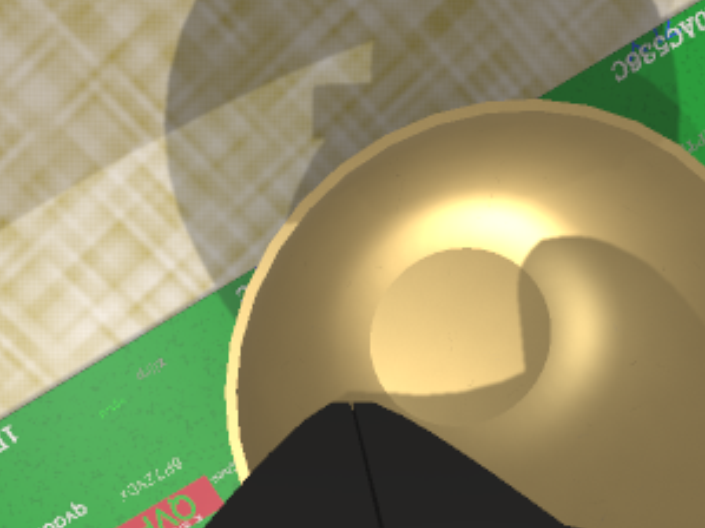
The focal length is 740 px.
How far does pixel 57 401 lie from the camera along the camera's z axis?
255 millimetres

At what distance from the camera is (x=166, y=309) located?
25.6 cm

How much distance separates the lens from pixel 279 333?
0.766ft

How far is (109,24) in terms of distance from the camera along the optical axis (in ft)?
0.775

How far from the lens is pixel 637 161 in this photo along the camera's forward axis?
22.2 centimetres

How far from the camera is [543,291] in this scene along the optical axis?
0.879ft

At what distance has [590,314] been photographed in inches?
10.56
